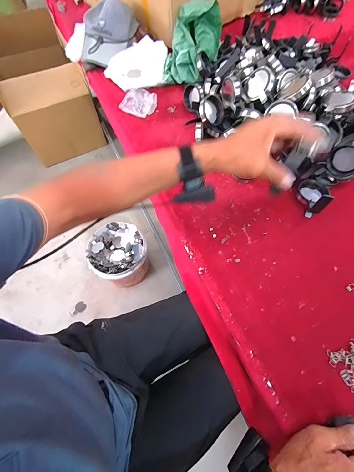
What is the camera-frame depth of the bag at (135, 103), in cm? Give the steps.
Opposite edges: (118, 105), (157, 105)
Real span across the view ≈ 11.7 cm
Span in pixels = 157 - 118 = 39 px
Focal length ≈ 240 px
Depth = focal length * real span / span in pixels = 240 * 11.7 / 39 = 72.0 cm
